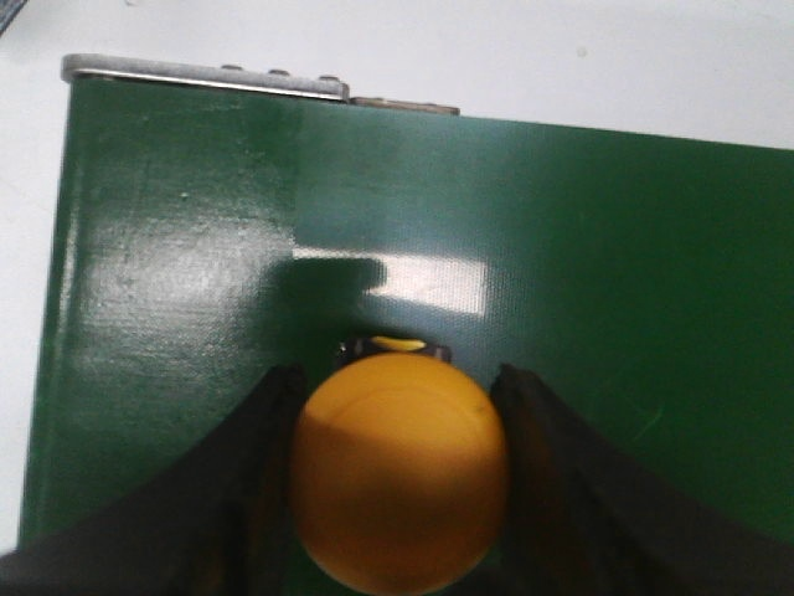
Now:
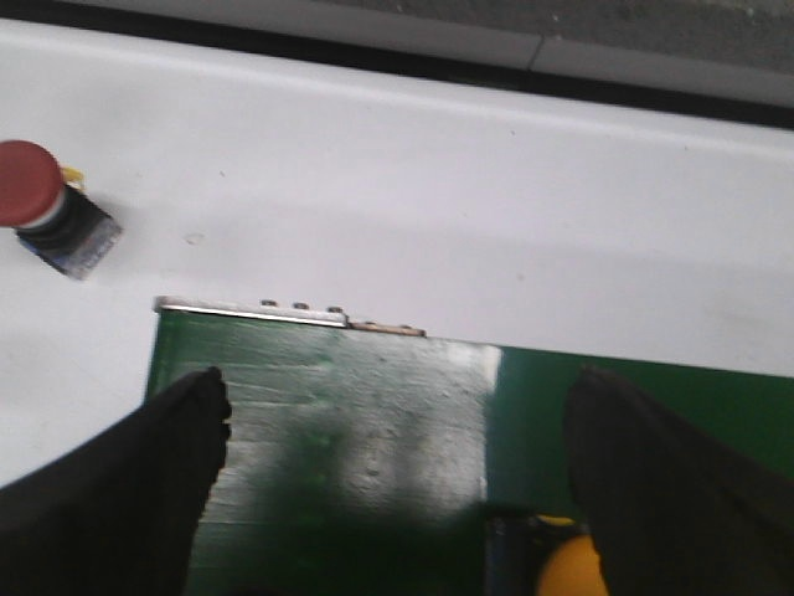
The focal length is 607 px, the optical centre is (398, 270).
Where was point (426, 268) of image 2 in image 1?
[452, 40]
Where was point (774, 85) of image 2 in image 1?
out of view
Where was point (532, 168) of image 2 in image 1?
out of view
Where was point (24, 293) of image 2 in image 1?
out of view
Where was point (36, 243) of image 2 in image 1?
out of view
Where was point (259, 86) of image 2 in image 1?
out of view
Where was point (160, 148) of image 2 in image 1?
out of view
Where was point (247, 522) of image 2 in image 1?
[218, 363]
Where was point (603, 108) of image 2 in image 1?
out of view
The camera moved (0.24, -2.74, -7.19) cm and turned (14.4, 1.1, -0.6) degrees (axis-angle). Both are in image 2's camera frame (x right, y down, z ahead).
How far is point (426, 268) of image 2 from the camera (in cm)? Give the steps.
Match in image 1: (452, 40)
Lens distortion: small
Without the rotation = (452, 40) rotated by (-14.4, -1.1, 0.6) degrees = (439, 203)
Shift in y = 203 - 268 = -65 px
Pixels from centre = 203 - 270 = -67 px
Depth = (focal length * move down - pixels from centre * move ahead) / shift = (607 * (-2.74) - (-67) * (-7.19)) / (-65) = (-1663.18 - 481.73) / (-65) = -2144.91 / (-65) = 33.0 cm
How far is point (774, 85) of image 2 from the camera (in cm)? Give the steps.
Match in image 1: out of view, so can't triangulate
Depth ≈ 35.6 cm
